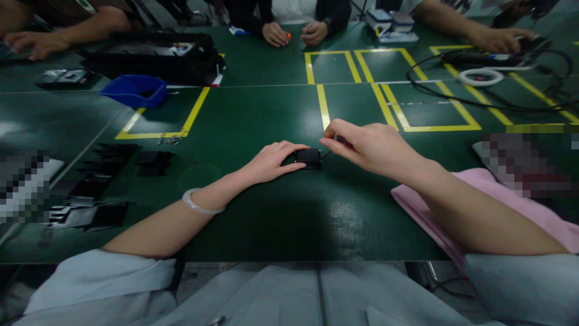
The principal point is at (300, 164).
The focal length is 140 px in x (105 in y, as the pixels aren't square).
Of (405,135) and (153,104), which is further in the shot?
(153,104)

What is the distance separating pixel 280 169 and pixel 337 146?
0.13m

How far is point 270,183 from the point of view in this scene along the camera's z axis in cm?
28.8

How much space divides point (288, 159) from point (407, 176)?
221 mm

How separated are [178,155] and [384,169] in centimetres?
42.5

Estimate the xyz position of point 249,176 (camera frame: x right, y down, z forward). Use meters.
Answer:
(-0.089, 0.028, 0.251)

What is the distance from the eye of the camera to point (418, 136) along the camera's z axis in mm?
355

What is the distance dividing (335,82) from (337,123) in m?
0.44

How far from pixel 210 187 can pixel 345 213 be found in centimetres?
24.9

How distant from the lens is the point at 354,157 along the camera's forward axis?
172mm

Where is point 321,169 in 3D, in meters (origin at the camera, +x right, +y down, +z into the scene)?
(0.045, 0.014, 0.311)

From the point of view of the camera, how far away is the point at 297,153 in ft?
0.97

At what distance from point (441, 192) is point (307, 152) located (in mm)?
208

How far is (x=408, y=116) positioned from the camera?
39.2cm

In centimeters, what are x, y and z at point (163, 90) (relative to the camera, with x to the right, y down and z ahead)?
(-41.1, -29.5, 42.9)

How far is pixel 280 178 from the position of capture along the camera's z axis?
294mm

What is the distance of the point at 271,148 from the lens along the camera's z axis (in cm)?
28.2

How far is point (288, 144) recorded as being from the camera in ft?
0.94

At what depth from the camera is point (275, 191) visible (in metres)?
0.28
